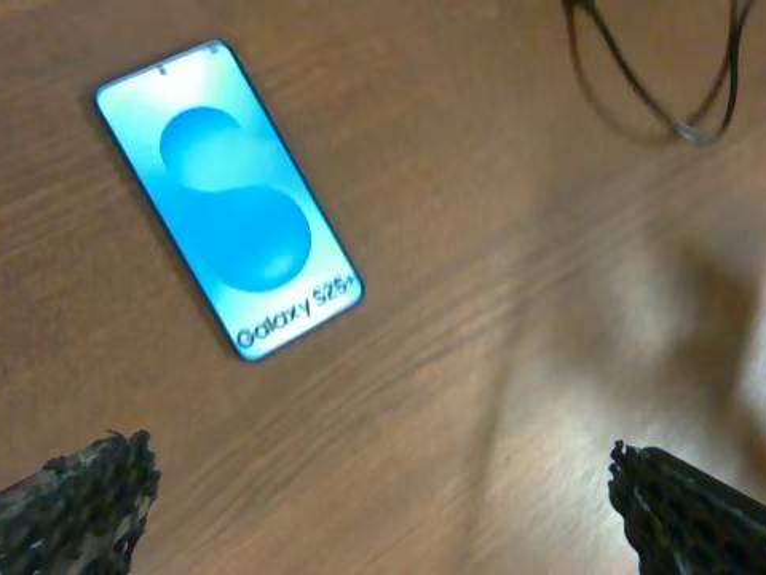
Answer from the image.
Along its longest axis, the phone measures 6 inches.
